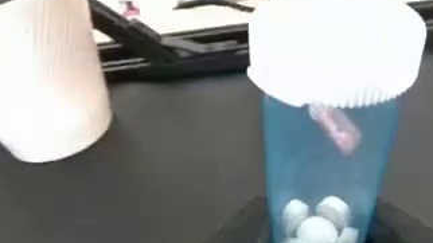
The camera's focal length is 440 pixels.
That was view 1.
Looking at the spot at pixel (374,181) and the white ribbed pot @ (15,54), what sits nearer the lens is the spot at pixel (374,181).
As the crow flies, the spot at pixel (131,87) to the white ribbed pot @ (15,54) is 15.3 cm.
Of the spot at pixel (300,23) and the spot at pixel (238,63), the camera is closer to the spot at pixel (300,23).
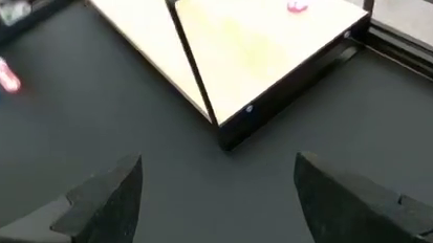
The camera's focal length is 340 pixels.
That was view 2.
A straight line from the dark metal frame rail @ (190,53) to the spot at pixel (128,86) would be 20.9 cm long.
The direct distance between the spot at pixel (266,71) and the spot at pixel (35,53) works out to 38.0 cm.
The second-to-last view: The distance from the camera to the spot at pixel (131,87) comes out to 46.2 cm.
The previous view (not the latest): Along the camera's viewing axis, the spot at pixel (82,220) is 32.5 cm out.
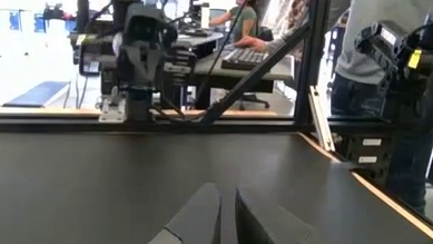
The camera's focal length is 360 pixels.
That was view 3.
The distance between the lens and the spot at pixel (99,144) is 65.2 cm.
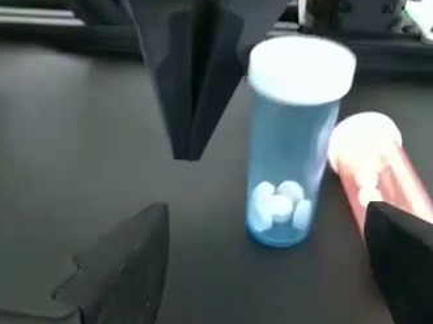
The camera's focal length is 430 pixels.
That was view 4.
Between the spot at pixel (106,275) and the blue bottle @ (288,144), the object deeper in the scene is the blue bottle @ (288,144).
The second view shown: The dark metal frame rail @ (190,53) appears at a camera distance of 23.5 cm.
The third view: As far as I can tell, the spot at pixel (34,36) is 450.5 cm from the camera.
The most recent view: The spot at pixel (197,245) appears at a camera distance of 13.8 cm.
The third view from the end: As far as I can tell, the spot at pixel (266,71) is 33.4 cm from the camera.
